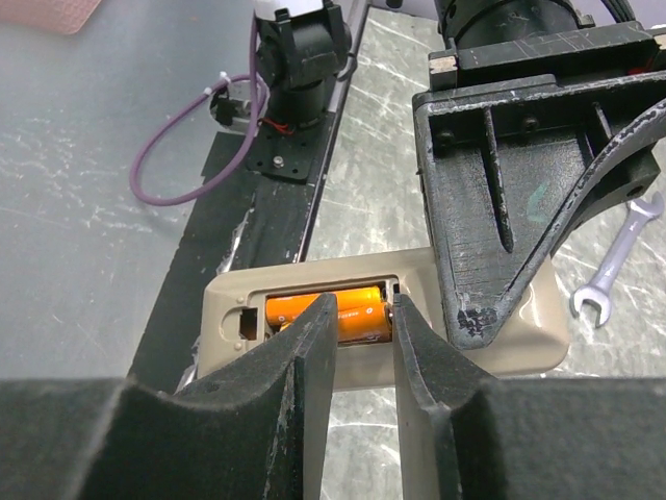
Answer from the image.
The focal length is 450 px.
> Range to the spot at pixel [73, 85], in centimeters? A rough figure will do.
56 centimeters
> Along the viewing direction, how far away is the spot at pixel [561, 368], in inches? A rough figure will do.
17 inches
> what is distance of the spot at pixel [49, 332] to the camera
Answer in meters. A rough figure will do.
0.43 meters
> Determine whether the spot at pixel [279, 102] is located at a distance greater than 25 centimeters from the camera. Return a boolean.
true
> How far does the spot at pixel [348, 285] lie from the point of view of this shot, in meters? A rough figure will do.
0.16 meters
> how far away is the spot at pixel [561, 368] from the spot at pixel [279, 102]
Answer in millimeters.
409 millimeters
